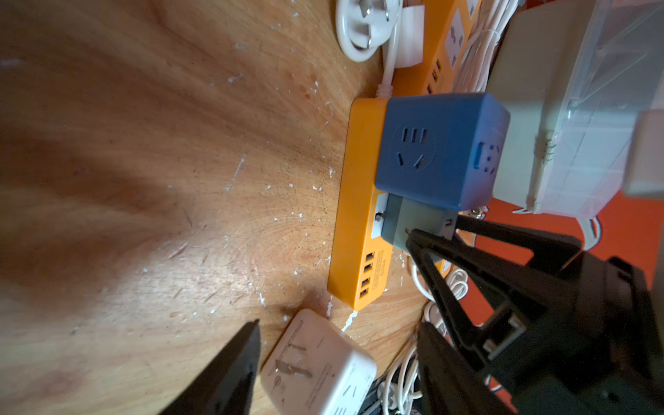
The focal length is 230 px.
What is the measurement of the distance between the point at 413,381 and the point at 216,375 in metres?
0.430

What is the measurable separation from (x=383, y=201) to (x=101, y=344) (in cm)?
16.9

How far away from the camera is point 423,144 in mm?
141

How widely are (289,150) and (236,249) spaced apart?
0.063 metres

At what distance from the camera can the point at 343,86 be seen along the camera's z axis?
164mm

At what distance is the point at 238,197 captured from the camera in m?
0.127

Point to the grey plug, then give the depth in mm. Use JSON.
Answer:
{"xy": [413, 223], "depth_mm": 170}

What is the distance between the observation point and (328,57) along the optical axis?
14.9 centimetres

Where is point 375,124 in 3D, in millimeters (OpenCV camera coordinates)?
(28, -51, 165)

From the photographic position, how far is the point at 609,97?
29.2 cm

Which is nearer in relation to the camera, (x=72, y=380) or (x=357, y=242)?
(x=72, y=380)

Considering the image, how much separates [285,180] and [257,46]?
0.224ft

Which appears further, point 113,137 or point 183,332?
point 183,332

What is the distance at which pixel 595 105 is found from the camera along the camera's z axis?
0.298 metres

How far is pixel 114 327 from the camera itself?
101mm

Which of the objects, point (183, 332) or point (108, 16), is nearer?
point (108, 16)

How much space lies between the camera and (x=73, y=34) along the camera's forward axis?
0.242 feet

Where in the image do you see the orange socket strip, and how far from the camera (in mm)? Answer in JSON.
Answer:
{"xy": [355, 215], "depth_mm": 182}

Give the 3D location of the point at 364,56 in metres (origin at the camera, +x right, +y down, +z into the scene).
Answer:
(0.021, -0.097, 0.167)

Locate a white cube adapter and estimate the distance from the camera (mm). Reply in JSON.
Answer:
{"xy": [316, 362], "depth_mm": 155}
